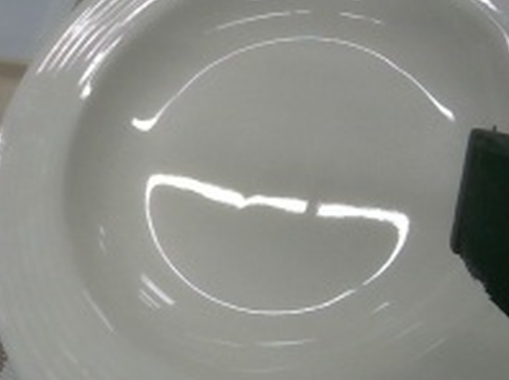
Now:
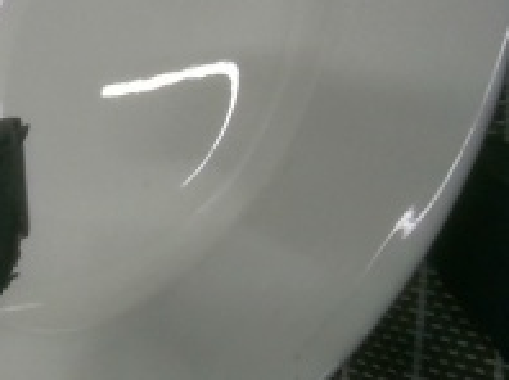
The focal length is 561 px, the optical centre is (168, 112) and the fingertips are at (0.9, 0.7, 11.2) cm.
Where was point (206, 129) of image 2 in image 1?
[362, 266]
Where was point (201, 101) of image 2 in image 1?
[369, 239]
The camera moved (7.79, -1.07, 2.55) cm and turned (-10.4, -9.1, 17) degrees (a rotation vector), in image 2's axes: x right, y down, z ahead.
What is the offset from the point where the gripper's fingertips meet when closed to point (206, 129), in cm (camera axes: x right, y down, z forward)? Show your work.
Same point in image 1: (362, 266)
Lens distortion: small
Corrected for the turn = (362, 266) rotated by (10.4, 9.1, -17) degrees = (486, 90)
Disparity in x = 486 - 206 = 280 px
Pixels from centre = 486 - 168 = 318 px
Depth = (focal length * move right - pixels from centre * move ahead) / disparity = (561 * 7.79 - 318 * 2.55) / 280 = (4370.19 - 810.9) / 280 = 3559.29 / 280 = 12.7 cm
Right of the camera = (x - centre x) * depth / focal length = (206 - 168) * 12.7 / 561 = 0.9 cm
Down from the camera = (y - centre y) * depth / focal length = (129 - 112) * 12.7 / 561 = 0.4 cm
From the fingertips = (right, down, depth) - fingertips = (0.9, 0.4, 12.7) - (0.9, 0.7, 11.2) = (0.0, -0.3, 1.5) cm
Between the fingers? maybe
